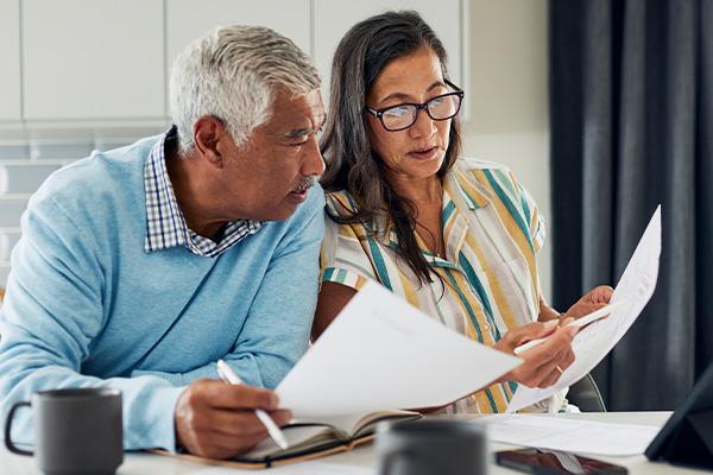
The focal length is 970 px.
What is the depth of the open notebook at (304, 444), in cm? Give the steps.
Edge pixels: (187, 460), (421, 415)
Real size ~ 29.7 cm
Size in pixels = sqrt((421 - 187)**2 + (460 - 415)**2) = 238 px
Distance = focal length * real size / size in pixels = 970 * 29.7 / 238 = 121.0 cm
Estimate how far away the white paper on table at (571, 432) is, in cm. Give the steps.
Edge pixels: (486, 423), (652, 441)
Real size ~ 22.5 cm
Size in pixels = sqrt((652 - 486)**2 + (441 - 423)**2) = 167 px
Distance = focal length * real size / size in pixels = 970 * 22.5 / 167 = 130.7 cm
